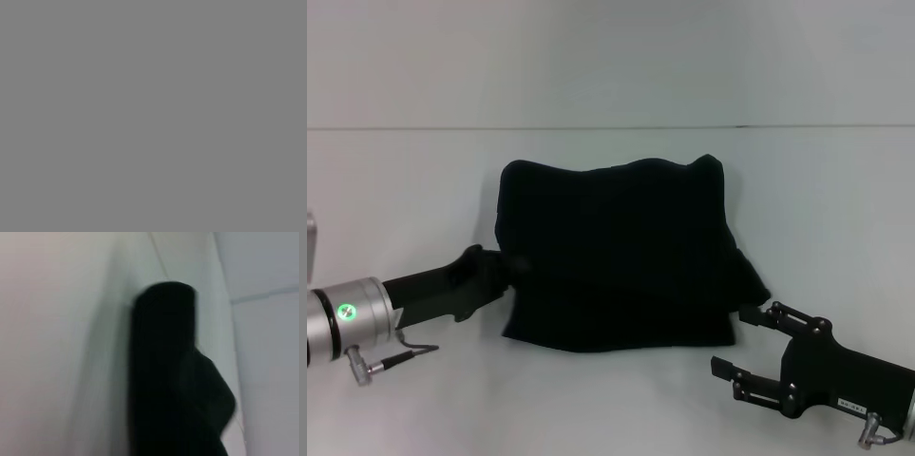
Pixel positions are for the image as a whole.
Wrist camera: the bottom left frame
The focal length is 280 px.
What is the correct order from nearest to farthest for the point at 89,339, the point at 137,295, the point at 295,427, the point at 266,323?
the point at 89,339
the point at 137,295
the point at 295,427
the point at 266,323

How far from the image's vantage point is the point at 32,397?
13.3 cm

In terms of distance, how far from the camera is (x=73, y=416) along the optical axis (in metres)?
0.158

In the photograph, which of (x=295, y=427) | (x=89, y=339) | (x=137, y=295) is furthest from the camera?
(x=295, y=427)

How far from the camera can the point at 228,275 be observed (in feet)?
3.431

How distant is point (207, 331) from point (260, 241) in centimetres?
52.7

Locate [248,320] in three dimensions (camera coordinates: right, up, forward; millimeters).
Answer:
(391, 96, 1097)

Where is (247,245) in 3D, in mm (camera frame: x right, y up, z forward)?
(333, 329, 944)

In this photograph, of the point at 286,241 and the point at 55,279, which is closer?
the point at 55,279

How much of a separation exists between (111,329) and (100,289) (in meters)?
0.030

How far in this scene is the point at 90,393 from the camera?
17.5 centimetres

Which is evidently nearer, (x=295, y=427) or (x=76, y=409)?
(x=76, y=409)

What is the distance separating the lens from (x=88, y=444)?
0.543 ft

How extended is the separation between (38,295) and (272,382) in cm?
94.3

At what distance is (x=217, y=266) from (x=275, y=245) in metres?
0.224

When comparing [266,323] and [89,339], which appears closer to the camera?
[89,339]

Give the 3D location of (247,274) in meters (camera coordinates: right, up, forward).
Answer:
(0.363, 0.256, 1.032)

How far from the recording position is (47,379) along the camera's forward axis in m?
0.144

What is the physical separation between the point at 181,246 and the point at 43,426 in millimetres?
402

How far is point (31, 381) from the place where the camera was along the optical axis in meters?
0.134

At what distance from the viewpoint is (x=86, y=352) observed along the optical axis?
177 millimetres

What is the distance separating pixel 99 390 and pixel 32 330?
0.207ft

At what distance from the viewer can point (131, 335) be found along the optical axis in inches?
9.53
